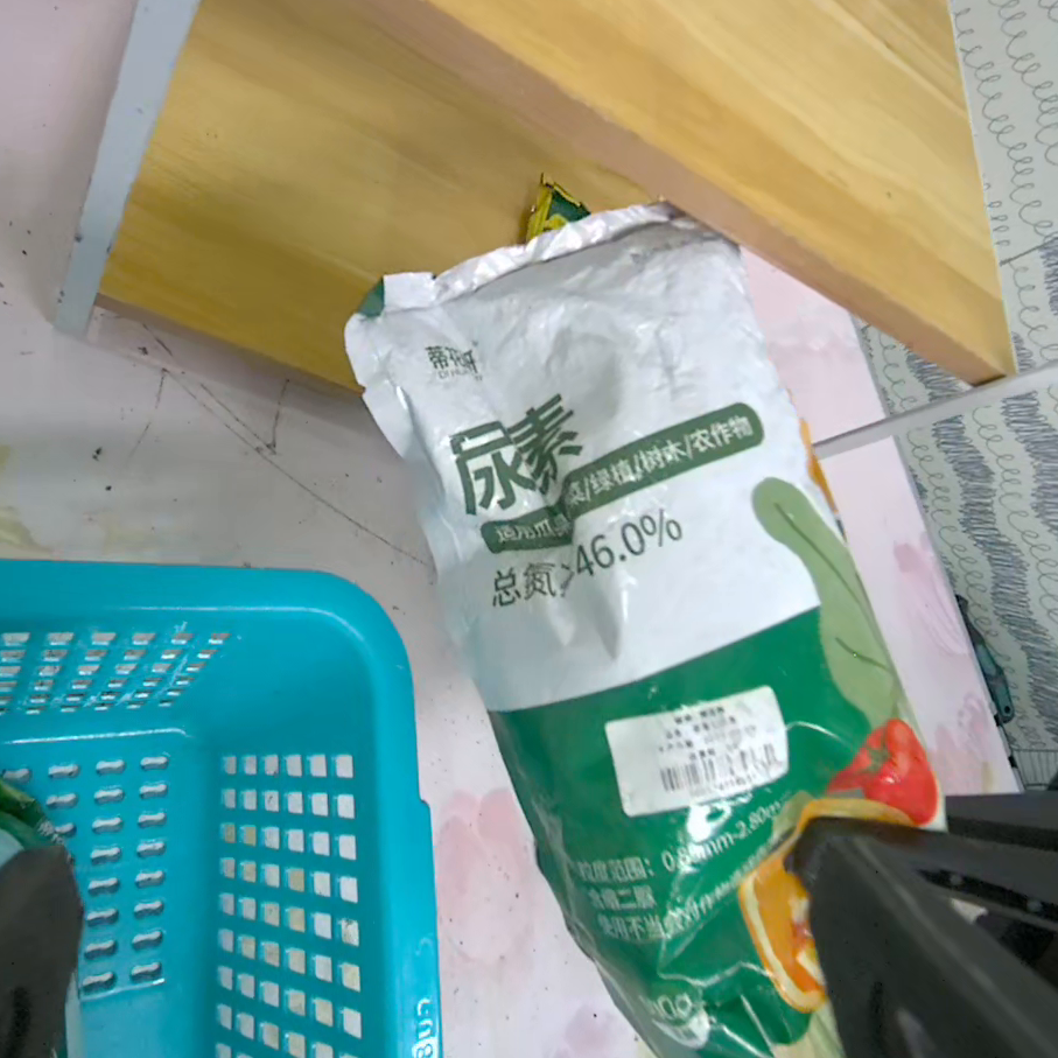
Where should a highlight box go to cover the teal basket at pixel (312,614), right or left?
Answer: left
Suppose two copies of the teal basket at pixel (312,614) slid sideways at the same speed in opposite directions. Which way, left or right, is the one that exits the photo first going?
Answer: left
